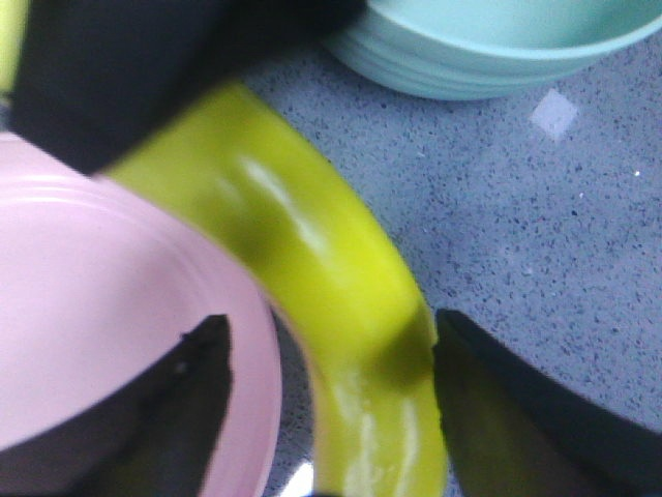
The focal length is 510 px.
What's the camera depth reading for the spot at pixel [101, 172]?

10.5 cm

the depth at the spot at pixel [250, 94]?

11.2 cm

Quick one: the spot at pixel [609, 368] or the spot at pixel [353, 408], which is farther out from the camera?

The spot at pixel [609, 368]

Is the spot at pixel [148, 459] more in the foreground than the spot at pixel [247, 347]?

Yes

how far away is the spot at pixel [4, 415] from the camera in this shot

19.6 cm

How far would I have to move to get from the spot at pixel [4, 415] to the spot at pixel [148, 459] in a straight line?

16.9 cm

